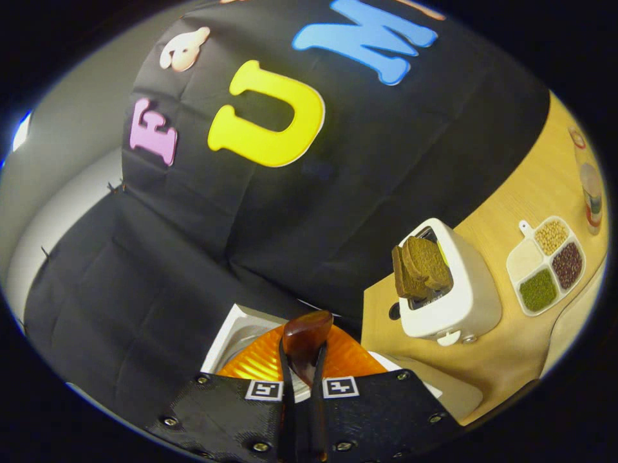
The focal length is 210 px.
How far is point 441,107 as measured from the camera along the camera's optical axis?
31.9cm

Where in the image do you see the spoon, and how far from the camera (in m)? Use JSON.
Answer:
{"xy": [306, 334], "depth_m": 0.095}

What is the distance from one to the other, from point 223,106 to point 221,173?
0.819 ft

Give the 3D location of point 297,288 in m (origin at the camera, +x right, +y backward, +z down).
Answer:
(-0.045, -0.778, 0.250)

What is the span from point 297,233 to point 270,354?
1.927 ft

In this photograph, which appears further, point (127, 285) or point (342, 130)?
point (127, 285)

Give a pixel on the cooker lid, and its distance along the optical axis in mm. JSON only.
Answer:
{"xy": [237, 334], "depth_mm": 247}

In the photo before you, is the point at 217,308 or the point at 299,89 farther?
the point at 217,308

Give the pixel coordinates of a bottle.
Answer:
[591,186]

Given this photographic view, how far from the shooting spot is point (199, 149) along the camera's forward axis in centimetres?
55.8

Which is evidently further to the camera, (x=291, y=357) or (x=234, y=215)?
(x=234, y=215)

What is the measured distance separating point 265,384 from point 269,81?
59.9 centimetres

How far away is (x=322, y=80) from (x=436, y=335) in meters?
0.597

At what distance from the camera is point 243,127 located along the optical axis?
48.2cm

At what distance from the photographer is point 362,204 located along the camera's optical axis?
0.559 metres

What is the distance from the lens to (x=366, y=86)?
34.9 cm

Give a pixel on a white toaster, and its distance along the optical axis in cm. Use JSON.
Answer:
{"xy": [459, 302], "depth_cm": 19.2}

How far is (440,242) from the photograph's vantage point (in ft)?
0.906

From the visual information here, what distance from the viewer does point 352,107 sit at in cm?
39.4

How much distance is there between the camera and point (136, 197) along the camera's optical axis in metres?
0.656

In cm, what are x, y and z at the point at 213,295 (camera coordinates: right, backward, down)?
(-41.7, -80.4, 31.8)
